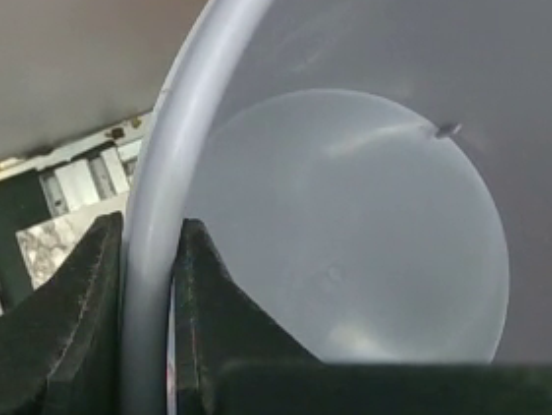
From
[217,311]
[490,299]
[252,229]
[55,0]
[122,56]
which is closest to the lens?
[217,311]

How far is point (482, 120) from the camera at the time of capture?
0.248 m

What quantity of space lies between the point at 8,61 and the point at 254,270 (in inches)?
6.59

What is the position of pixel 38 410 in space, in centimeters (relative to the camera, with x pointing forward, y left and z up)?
(6.2, 1.9, -1.6)

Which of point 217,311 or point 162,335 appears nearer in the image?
point 217,311

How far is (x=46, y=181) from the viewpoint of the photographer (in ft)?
1.475

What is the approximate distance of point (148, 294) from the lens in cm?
11.8

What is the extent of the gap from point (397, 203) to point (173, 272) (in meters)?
0.138

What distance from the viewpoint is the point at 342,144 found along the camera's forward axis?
0.781 feet

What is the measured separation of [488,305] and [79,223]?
24.7 centimetres

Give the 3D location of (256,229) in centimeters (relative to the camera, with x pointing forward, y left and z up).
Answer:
(22.8, 0.6, -0.6)

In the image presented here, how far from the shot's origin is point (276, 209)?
0.231 metres

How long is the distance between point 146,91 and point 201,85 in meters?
0.328

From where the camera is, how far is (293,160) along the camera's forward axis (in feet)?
0.762

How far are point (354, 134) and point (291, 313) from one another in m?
0.057

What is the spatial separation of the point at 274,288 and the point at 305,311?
1.3cm

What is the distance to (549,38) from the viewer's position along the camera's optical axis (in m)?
0.227

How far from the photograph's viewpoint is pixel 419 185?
0.249m

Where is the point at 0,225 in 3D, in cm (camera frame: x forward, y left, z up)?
(43.8, 16.1, -1.1)

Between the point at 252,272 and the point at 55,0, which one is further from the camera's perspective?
the point at 55,0

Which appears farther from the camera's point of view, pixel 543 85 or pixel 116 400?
pixel 543 85

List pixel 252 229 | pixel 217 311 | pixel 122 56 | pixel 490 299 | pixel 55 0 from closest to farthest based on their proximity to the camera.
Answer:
1. pixel 217 311
2. pixel 252 229
3. pixel 490 299
4. pixel 55 0
5. pixel 122 56

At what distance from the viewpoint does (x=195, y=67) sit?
0.126 metres
